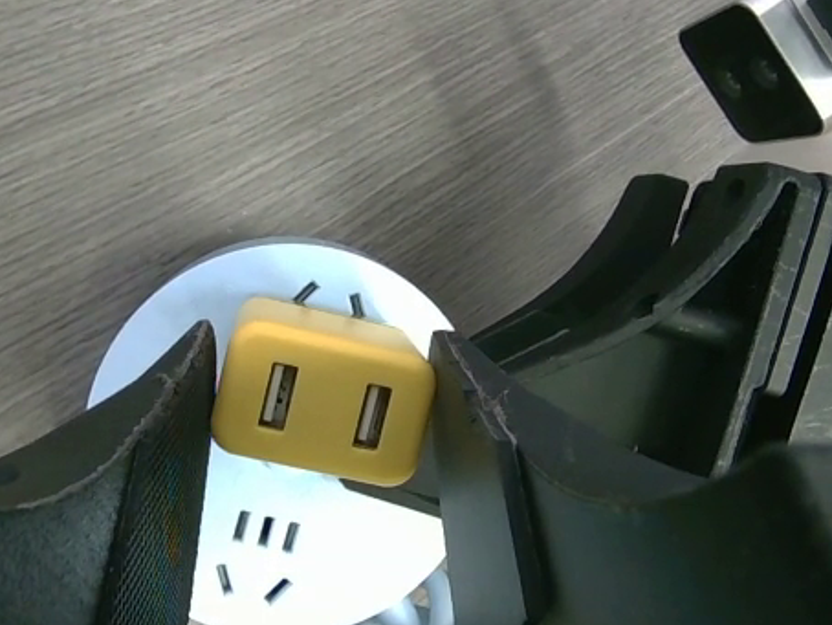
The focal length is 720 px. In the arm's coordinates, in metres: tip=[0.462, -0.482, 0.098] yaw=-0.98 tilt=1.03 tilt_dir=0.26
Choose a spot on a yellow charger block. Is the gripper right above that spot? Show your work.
Yellow charger block: pixel (327, 391)
Where the gripper would land: (330, 341)
Error right in the picture ≈ -0.009 m
Error up in the picture ≈ -0.007 m
Picture right, in the arm's axes = (cos(yaw), sin(yaw)) = (cos(-0.98), sin(-0.98)) = (0.557, -0.830)
Picture up, in the arm's axes = (-sin(yaw), cos(yaw)) = (0.830, 0.557)
Move = error right × picture right + error up × picture up = -0.009 × (0.557, -0.830) + (-0.007) × (0.830, 0.557) = (-0.011, 0.004) m
Goal = tip + move = (0.462, -0.482) + (-0.011, 0.004) = (0.451, -0.478) m
Distance to move = √((-0.011)² + 0.004²) = 0.012 m
Lined up (within 0.02 m)? 0.012 < 0.02, so yes
